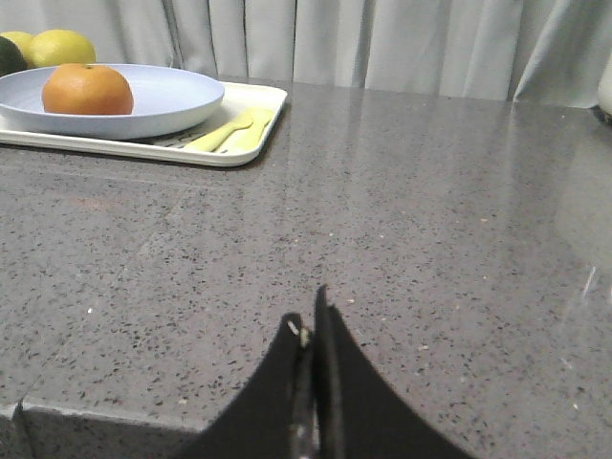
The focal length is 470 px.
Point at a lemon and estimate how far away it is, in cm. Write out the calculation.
Position in the image: (55, 47)
Endpoints: (29, 49), (92, 44)
Size in the image = sqrt((92 - 29)**2 + (49 - 44)**2) = 63 px
True size ~ 7.4 cm
Depth = focal length * true size / size in the image = 470 * 7.4 / 63 = 55.2 cm
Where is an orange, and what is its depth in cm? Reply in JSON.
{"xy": [77, 88], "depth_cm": 39.2}
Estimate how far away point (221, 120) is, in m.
0.52
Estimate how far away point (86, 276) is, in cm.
25.5
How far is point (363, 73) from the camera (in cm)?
72.3
